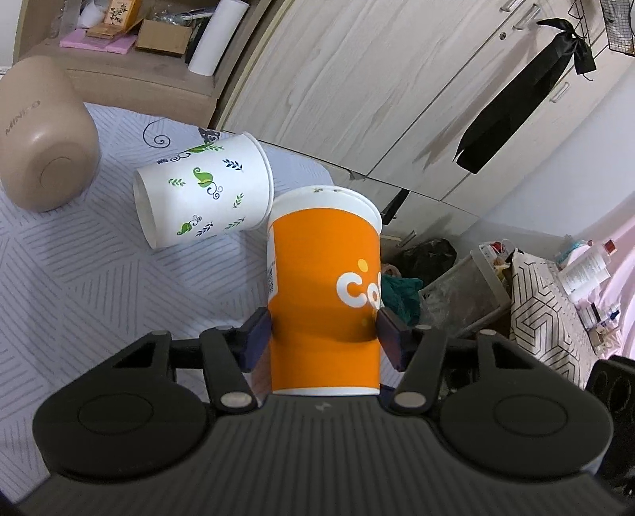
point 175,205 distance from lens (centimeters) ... 15
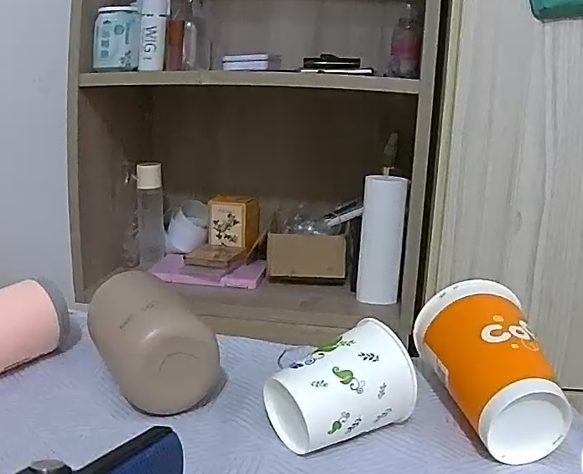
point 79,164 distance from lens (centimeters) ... 85
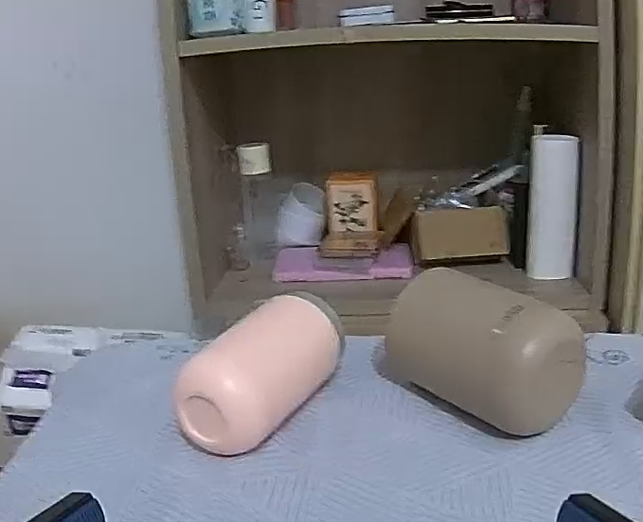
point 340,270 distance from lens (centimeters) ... 90
